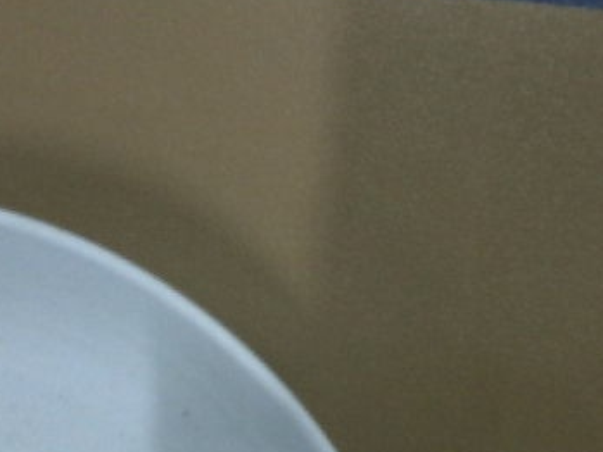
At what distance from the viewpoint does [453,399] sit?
0.165m

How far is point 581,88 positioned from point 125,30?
0.327 ft

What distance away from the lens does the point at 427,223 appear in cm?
16.8

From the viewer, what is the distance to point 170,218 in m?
0.178

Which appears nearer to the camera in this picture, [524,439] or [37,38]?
[524,439]

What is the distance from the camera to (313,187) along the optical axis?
17.3 cm

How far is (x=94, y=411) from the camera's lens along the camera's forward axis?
0.173 m

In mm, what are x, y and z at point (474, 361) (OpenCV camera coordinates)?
(36, 28, 165)

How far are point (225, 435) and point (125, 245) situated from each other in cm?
4.8

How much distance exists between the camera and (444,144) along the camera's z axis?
169 mm

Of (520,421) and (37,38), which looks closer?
(520,421)

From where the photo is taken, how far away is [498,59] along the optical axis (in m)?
0.169

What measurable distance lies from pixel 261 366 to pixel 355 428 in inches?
1.03

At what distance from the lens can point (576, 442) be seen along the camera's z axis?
0.524 feet

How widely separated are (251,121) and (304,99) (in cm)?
1.3

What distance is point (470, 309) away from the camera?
0.543 ft

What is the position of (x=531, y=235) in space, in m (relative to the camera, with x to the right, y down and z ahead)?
(0.048, 0.002, 0.165)

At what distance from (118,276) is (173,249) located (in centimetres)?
1.8

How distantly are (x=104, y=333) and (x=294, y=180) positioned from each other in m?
0.051

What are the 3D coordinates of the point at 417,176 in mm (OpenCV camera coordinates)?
(25, -10, 170)
